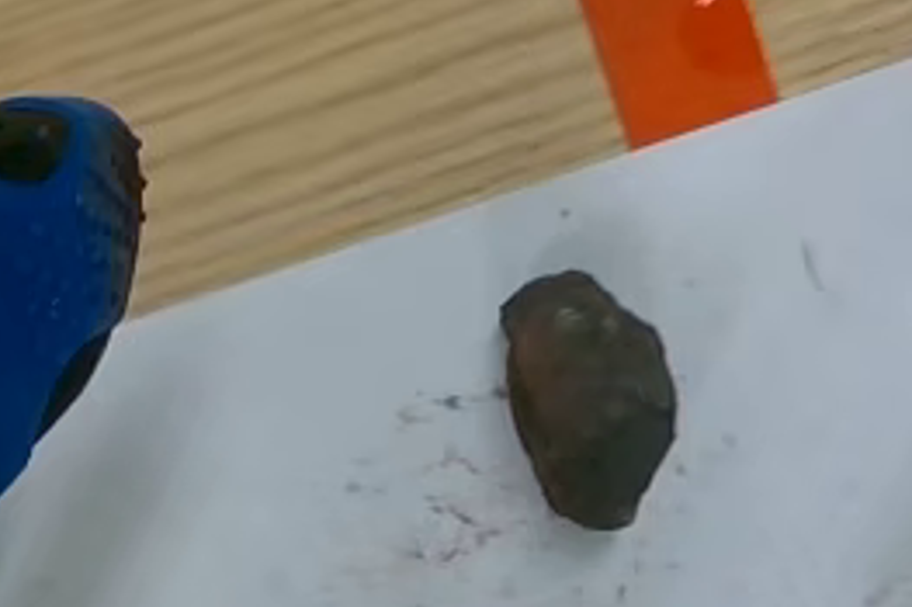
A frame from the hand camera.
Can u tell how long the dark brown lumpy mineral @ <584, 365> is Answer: Approximately 3.0cm.
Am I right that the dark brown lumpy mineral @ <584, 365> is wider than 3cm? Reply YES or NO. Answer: NO.
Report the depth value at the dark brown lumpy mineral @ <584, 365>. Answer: The dark brown lumpy mineral @ <584, 365> sits about 15.3cm away.
